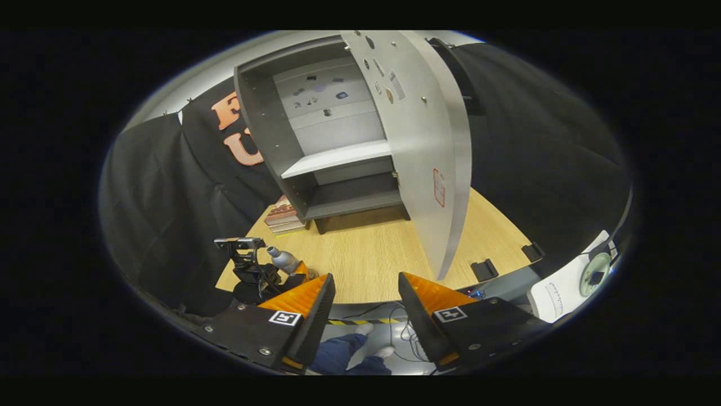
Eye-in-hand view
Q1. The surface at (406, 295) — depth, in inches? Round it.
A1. Maybe 5in.

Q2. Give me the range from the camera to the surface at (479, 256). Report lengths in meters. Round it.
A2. Somewhere near 0.45m.

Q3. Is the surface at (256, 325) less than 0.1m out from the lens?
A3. yes

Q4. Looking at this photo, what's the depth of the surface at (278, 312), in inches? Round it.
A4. Around 3in.

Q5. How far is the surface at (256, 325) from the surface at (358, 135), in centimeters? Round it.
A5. About 87cm apart.

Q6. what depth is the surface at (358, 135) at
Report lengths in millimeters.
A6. Somewhere near 755mm.

